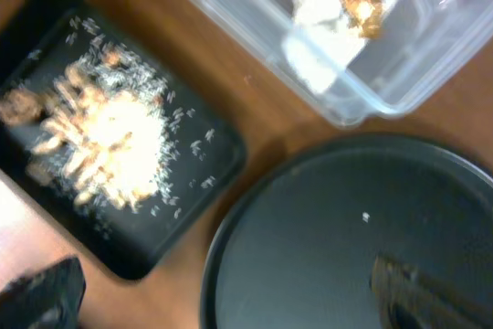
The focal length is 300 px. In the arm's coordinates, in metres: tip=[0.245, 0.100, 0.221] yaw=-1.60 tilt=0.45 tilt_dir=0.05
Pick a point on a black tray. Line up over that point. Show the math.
Black tray: at (129, 238)
Spot straight below the gripper: (236, 195)
Error right in the picture ≈ -0.116 m
Error up in the picture ≈ -0.048 m
Picture right, in the arm's axes = (cos(yaw), sin(yaw)) = (cos(-1.60), sin(-1.60)) = (-0.029, -1.000)
Picture up, in the arm's axes = (-sin(yaw), cos(yaw)) = (1.000, -0.029)
Move = error right × picture right + error up × picture up = -0.116 × (-0.029, -1.000) + (-0.048) × (1.000, -0.029) = (-0.045, 0.117) m
Target = tip + move = (0.245, 0.100) + (-0.045, 0.117) = (0.200, 0.217) m
Distance to move = √((-0.045)² + 0.117²) = 0.125 m
Lined up to begin with (within 0.02 m)? 0.125 ≥ 0.02, so no
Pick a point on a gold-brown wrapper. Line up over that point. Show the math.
Gold-brown wrapper: at (363, 22)
Spot straight below the gripper: (236, 195)
Error right in the picture ≈ 0.121 m
Error up in the picture ≈ 0.172 m
Picture right, in the arm's axes = (cos(yaw), sin(yaw)) = (cos(-1.60), sin(-1.60)) = (-0.029, -1.000)
Picture up, in the arm's axes = (-sin(yaw), cos(yaw)) = (1.000, -0.029)
Move = error right × picture right + error up × picture up = 0.121 × (-0.029, -1.000) + 0.172 × (1.000, -0.029) = (0.168, -0.126) m
Target = tip + move = (0.245, 0.100) + (0.168, -0.126) = (0.413, -0.026) m
Distance to move = √(0.168² + (-0.126)²) = 0.210 m
Lined up to begin with (within 0.02 m)? 0.210 ≥ 0.02, so no
